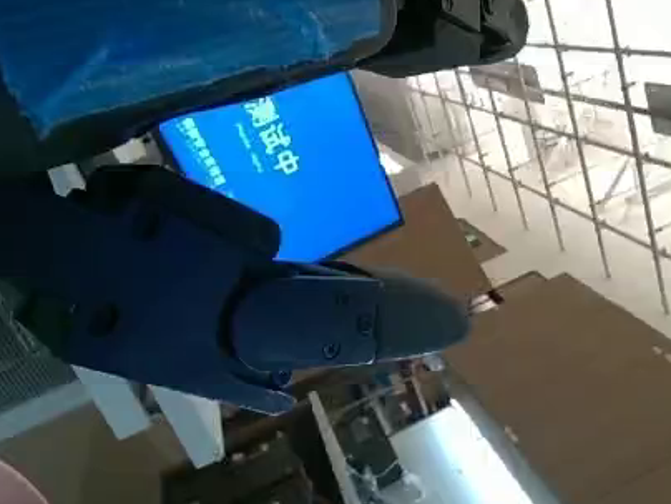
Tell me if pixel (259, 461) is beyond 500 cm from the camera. no
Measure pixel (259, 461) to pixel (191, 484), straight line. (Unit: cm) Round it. Estimated: 34 cm.
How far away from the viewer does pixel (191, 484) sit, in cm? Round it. The camera is 326 cm from pixel (191, 484).
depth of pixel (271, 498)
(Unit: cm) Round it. It's roughly 299 cm from the lens.
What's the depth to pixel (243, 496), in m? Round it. Looks like 3.07 m.
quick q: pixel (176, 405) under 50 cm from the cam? no
